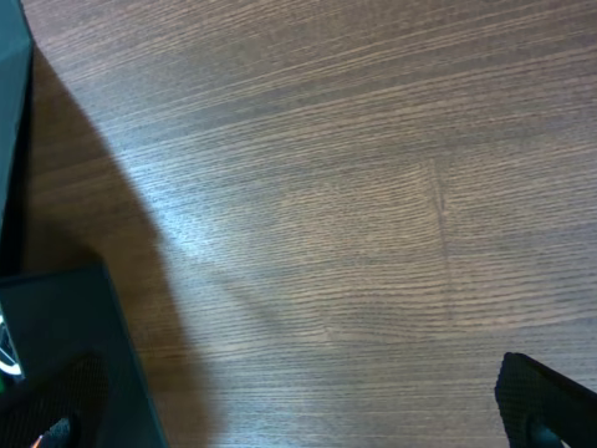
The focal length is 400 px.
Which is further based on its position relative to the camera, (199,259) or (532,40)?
(199,259)

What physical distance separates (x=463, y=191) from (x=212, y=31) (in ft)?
0.600

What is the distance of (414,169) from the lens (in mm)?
231

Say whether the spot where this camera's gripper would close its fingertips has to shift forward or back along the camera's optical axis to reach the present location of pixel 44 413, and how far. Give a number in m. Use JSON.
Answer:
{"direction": "back", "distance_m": 0.022}

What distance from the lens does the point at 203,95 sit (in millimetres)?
260

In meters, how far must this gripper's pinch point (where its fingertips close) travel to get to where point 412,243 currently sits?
0.155

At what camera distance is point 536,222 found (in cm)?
21.7

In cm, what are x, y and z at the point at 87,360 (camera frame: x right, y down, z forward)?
(-4.6, 3.0, 8.8)

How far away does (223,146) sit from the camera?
10.20 inches

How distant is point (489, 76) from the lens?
0.217 m

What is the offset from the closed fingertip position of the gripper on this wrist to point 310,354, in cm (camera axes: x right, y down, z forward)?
(0.6, 4.7, 15.9)

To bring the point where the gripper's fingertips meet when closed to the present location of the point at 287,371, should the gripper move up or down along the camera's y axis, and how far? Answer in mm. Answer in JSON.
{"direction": "down", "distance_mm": 60}

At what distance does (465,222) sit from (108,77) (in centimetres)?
25.1

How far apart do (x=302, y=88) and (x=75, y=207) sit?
0.603 feet

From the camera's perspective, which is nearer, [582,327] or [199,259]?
[582,327]

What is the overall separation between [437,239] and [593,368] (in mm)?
107

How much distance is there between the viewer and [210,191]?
264 millimetres

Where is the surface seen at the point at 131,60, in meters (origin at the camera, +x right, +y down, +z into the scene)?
(-0.113, -0.110, 0.272)

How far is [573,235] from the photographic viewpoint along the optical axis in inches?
8.36

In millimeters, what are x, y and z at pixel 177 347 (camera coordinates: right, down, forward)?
(-83, 85, 278)

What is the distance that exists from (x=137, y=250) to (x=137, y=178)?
5.0cm

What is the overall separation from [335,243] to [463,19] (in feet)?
0.473

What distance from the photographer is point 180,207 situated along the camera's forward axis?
270 millimetres

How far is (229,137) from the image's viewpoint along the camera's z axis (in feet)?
0.845

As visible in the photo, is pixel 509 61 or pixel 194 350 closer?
pixel 509 61
